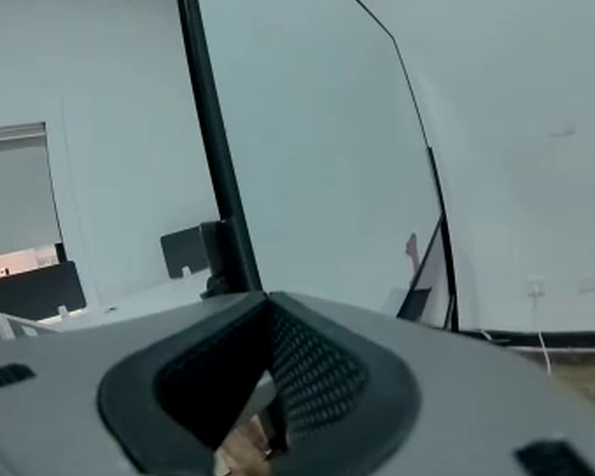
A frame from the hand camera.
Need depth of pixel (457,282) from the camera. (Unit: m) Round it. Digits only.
1.4

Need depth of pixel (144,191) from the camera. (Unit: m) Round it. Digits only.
1.4

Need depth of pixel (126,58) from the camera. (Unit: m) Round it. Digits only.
1.2

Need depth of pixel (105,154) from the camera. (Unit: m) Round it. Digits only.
1.2

